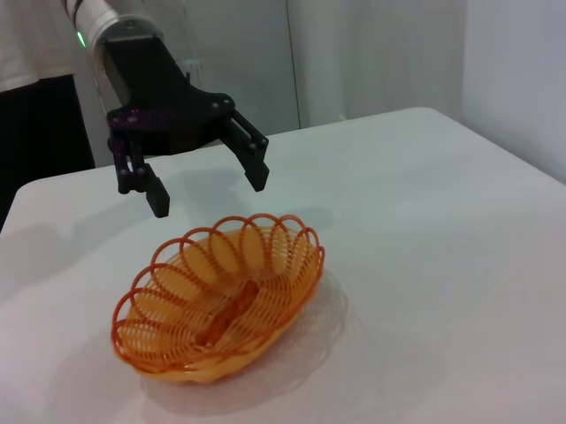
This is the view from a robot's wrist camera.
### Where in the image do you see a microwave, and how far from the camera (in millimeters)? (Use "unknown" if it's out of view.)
unknown

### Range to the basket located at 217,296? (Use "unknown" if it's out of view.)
473 mm

